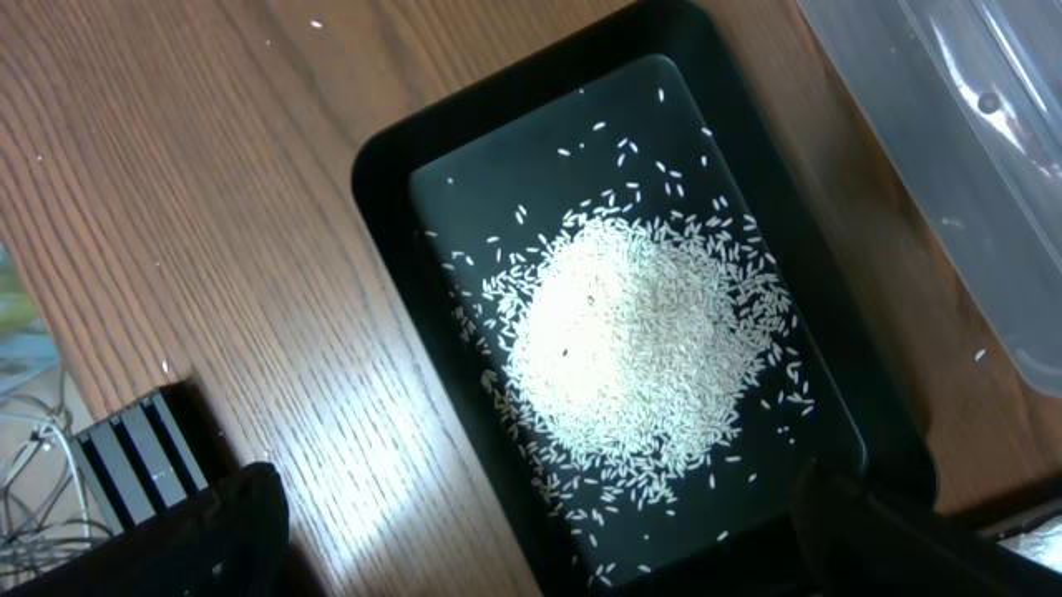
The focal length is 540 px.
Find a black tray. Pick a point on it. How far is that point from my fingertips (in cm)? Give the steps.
Where the fingertips would meet: at (530, 490), depth ≈ 9.5 cm
Black tray: at (462, 163), depth ≈ 28.7 cm
Ahead = object depth - fingertip depth = 28.7 - 9.5 = 19.2 cm
Right of the fingertips ≈ -3.8 cm
Down from the fingertips ≈ -10.6 cm
Distance = √(ahead² + right² + down²) = √(19.2² + (-3.8)² + (-10.6)²) = 22.3 cm
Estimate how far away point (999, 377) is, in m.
0.27
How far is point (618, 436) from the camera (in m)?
0.28
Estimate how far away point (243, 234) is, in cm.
29.8
